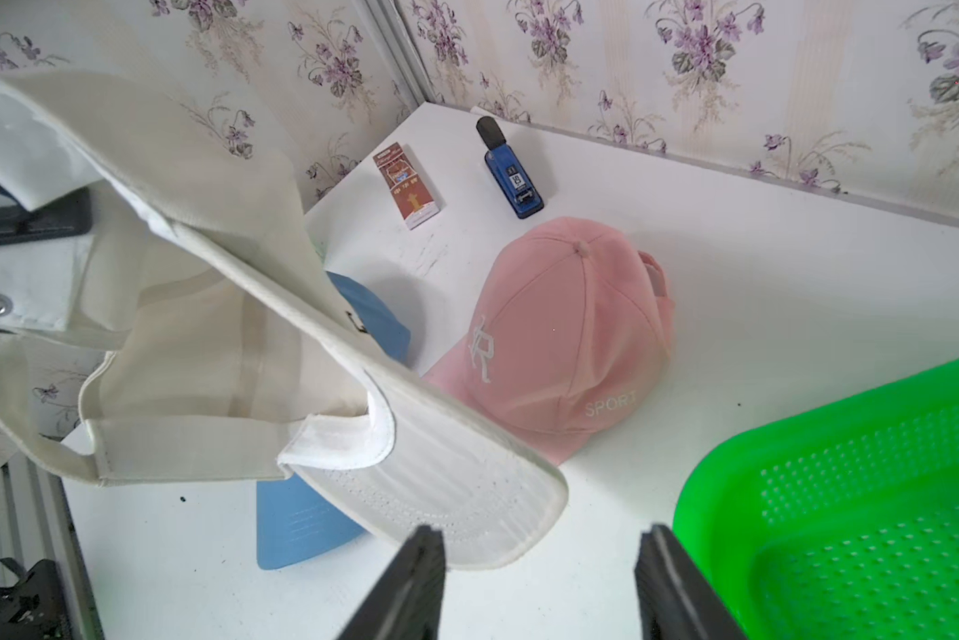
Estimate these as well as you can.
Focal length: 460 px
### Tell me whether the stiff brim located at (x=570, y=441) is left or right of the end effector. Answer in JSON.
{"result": "right"}

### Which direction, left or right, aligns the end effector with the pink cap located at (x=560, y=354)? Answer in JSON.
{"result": "right"}

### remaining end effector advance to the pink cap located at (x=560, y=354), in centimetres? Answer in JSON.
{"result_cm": 22.8}

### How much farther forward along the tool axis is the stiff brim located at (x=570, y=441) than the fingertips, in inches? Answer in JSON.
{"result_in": 8.8}

